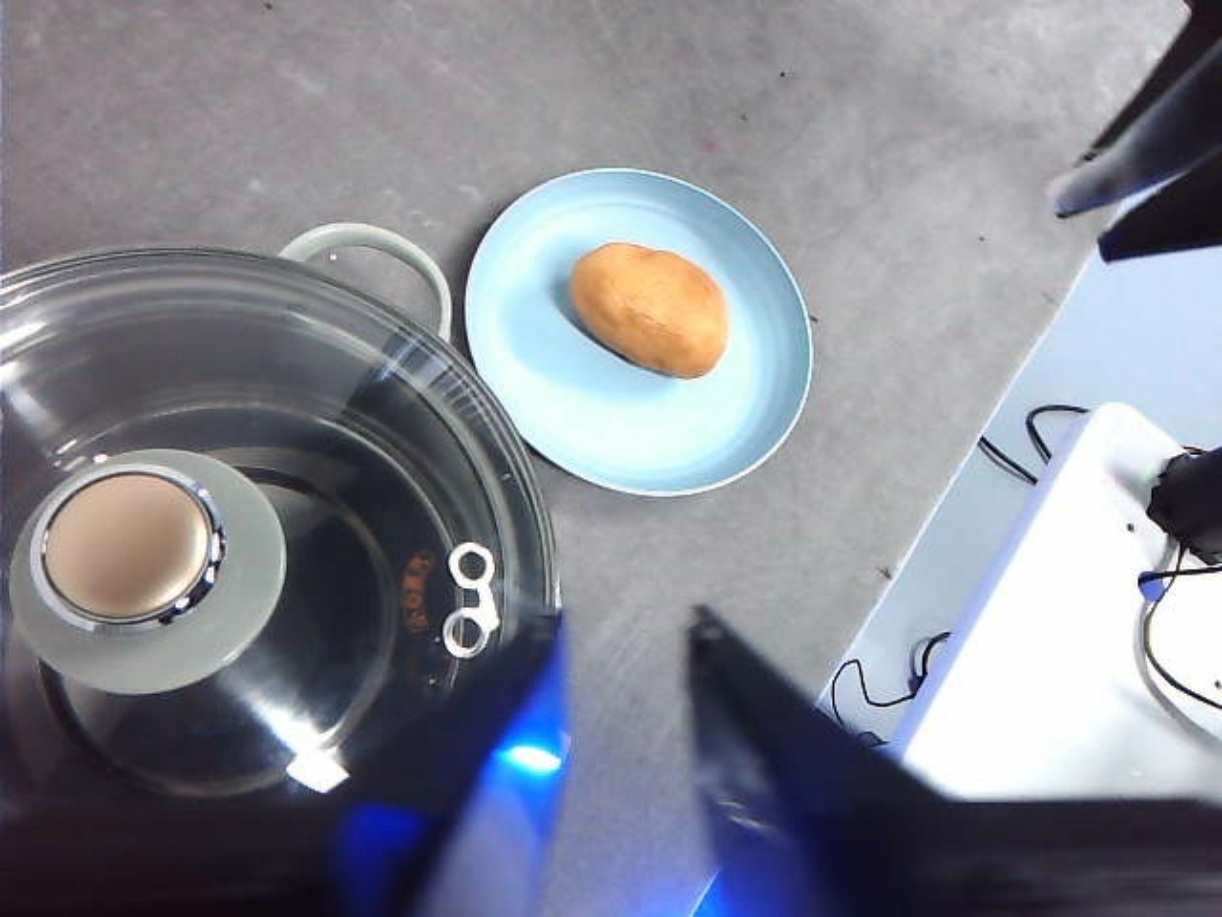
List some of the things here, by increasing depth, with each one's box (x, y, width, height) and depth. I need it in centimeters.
pot with glass lid: [0, 224, 558, 586], 25.2 cm
brown potato: [569, 243, 160, 135], 44.9 cm
light blue plate: [466, 168, 347, 327], 47.8 cm

